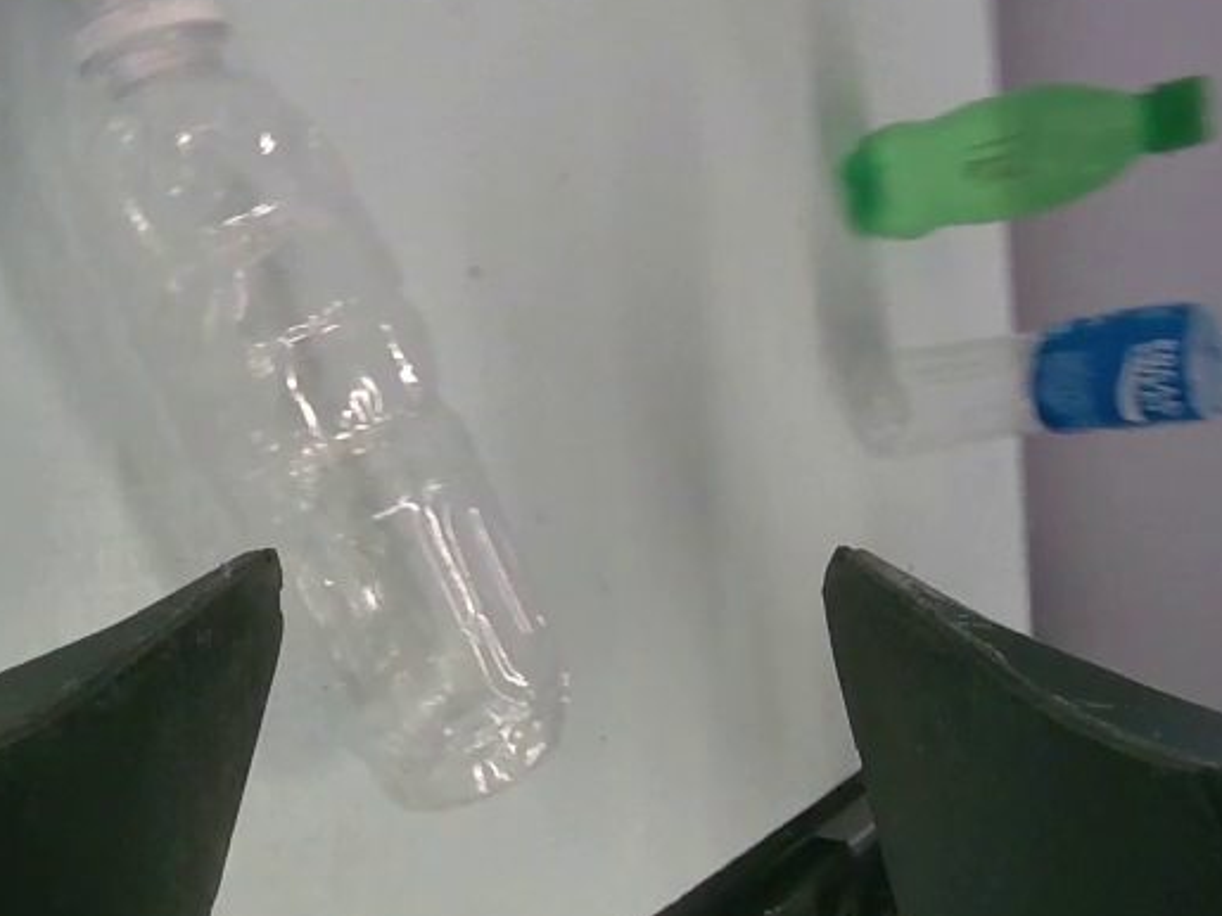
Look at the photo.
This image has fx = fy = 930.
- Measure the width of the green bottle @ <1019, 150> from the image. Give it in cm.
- 5.8cm
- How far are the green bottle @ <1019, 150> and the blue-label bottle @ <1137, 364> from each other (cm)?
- 11.3cm
